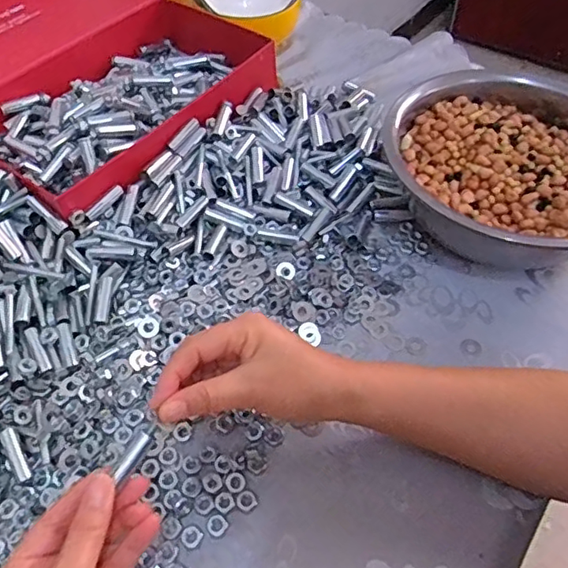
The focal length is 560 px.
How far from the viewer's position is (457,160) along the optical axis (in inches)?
20.33

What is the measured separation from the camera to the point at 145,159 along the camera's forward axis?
1.681ft

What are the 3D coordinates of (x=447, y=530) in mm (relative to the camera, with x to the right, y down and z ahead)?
(108, 162, 384)

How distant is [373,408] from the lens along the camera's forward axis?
1.175 feet

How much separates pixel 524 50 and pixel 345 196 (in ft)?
6.56

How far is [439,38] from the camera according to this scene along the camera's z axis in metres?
0.70

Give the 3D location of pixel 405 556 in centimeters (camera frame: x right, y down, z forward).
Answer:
(7.8, 17.4, 37.5)

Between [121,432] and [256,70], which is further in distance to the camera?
[256,70]

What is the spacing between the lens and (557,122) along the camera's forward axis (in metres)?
0.57

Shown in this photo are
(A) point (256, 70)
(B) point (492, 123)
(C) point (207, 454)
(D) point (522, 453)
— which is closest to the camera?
(D) point (522, 453)

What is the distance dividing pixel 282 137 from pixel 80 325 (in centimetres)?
26.9

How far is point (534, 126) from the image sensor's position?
53.5 cm

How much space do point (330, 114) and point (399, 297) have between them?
8.87 inches

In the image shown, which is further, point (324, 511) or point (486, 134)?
point (486, 134)

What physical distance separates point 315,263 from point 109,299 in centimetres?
17.9

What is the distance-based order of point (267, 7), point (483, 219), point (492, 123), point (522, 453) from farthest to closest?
1. point (267, 7)
2. point (492, 123)
3. point (483, 219)
4. point (522, 453)

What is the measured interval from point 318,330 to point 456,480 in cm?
15.1

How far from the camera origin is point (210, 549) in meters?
0.38

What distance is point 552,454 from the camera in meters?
0.37

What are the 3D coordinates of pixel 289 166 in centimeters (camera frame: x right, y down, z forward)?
(0.6, -11.6, 55.0)

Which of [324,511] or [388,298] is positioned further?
[388,298]

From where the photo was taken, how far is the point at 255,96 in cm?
58.7

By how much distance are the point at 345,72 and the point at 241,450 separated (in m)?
0.49
